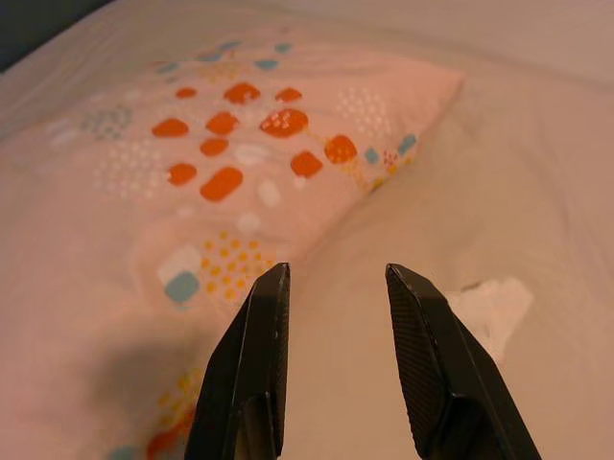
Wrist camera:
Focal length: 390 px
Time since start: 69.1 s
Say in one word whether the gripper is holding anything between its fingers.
No
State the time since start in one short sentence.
The time since start is 69.1 s.
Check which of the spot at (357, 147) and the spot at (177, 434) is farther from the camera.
the spot at (357, 147)
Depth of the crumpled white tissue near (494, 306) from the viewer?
approx. 0.378 meters
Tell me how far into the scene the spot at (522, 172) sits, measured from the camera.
approx. 0.535 meters
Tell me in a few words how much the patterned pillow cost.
Can't tell from the photo.
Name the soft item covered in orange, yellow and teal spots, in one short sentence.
It looks like a pillow.
